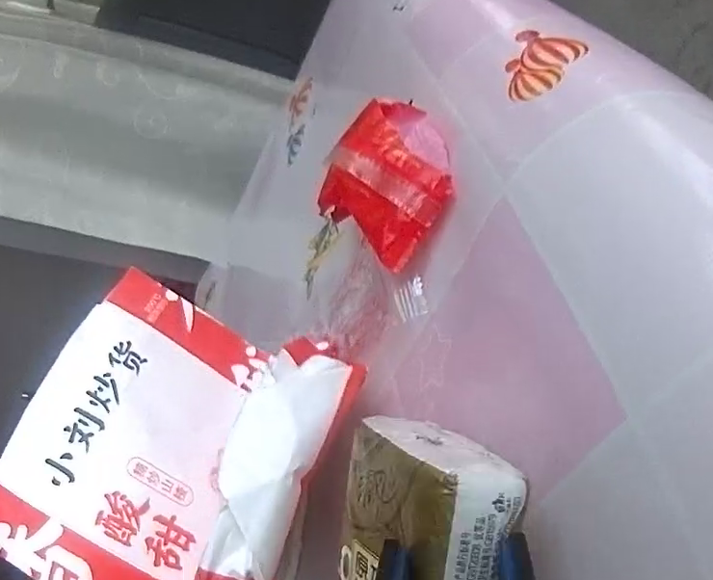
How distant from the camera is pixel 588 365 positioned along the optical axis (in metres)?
0.167

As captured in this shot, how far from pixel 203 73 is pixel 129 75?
0.131 metres

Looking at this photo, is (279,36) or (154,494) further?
(279,36)

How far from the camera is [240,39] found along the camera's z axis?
979mm

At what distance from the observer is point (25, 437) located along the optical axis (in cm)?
21.7

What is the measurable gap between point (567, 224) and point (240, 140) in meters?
0.879

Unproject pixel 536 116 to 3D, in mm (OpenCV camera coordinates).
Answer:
(69, -72, 225)

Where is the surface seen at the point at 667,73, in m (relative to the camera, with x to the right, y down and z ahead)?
(0.111, -0.088, 0.192)

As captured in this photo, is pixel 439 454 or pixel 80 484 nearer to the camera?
pixel 439 454

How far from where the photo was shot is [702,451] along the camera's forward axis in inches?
4.79

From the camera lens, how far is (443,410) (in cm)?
23.3

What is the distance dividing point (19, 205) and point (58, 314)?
128.7 cm

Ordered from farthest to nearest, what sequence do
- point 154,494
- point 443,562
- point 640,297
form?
1. point 154,494
2. point 640,297
3. point 443,562

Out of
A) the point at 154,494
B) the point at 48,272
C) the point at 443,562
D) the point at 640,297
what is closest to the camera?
the point at 443,562

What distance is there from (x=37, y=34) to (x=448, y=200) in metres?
0.936

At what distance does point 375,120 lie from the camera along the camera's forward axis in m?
0.271

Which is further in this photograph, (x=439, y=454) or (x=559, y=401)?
(x=559, y=401)

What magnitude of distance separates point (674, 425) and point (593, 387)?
0.110 ft

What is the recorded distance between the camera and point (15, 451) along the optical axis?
0.213 meters

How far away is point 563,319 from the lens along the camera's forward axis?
0.183m

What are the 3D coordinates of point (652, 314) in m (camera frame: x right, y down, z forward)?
(0.081, 0.004, 0.149)

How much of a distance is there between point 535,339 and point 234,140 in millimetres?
888

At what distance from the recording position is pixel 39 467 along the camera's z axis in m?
0.215
